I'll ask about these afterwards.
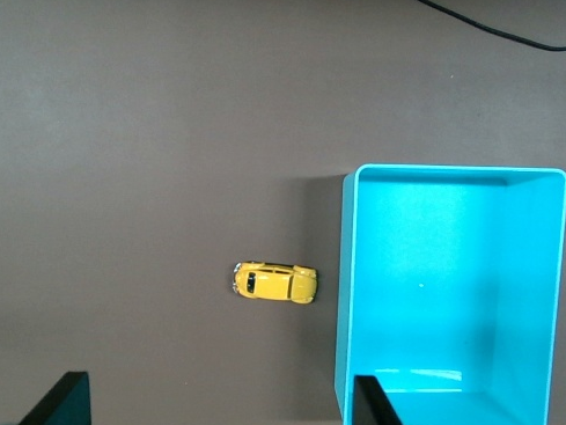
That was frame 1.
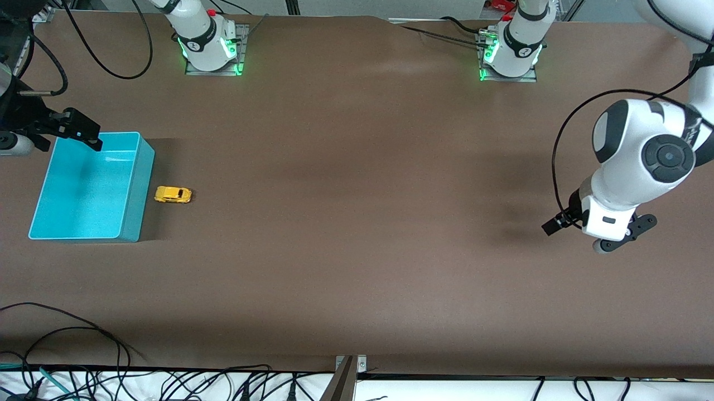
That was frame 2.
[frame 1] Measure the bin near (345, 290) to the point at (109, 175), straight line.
13.1 inches.

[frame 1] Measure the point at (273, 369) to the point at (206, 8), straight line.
19.2 inches.

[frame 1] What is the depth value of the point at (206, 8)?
22.4 inches.

